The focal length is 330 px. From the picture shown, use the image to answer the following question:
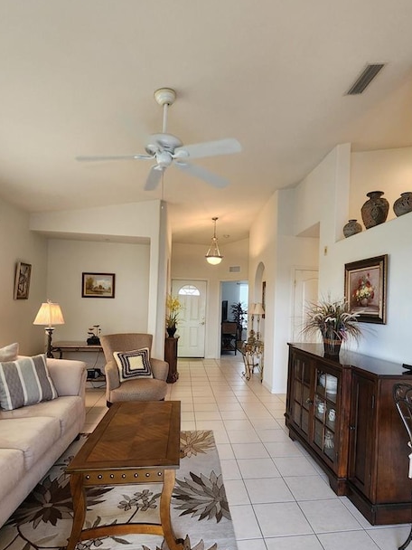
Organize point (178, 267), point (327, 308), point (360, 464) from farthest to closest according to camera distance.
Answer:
1. point (178, 267)
2. point (327, 308)
3. point (360, 464)

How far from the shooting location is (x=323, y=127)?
3574 millimetres

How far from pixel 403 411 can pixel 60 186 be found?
443cm

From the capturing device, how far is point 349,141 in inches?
156

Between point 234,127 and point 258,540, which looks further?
point 234,127

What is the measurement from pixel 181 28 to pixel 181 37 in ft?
0.21

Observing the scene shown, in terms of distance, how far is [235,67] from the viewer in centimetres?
257

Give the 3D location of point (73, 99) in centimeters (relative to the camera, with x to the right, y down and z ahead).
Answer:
(-101, -133, 276)

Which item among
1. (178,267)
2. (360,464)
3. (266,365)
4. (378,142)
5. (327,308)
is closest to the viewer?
(360,464)

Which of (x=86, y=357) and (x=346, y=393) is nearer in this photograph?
(x=346, y=393)

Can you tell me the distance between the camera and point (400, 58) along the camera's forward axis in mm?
2646

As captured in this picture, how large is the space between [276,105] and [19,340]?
4563 mm

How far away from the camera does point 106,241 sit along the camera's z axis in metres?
6.03

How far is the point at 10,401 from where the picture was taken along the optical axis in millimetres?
2743

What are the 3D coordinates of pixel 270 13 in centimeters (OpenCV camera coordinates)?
(40, -158, 214)

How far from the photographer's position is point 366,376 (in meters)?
2.25

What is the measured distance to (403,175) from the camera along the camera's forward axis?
4.18m

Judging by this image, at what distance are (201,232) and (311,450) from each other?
5824mm

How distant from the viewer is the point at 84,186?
456cm

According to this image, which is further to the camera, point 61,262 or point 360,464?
point 61,262

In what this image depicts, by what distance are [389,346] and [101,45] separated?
3.14m

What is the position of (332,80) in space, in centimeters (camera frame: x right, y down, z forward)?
(105, -158, 281)

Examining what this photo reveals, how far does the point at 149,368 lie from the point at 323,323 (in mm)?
2465
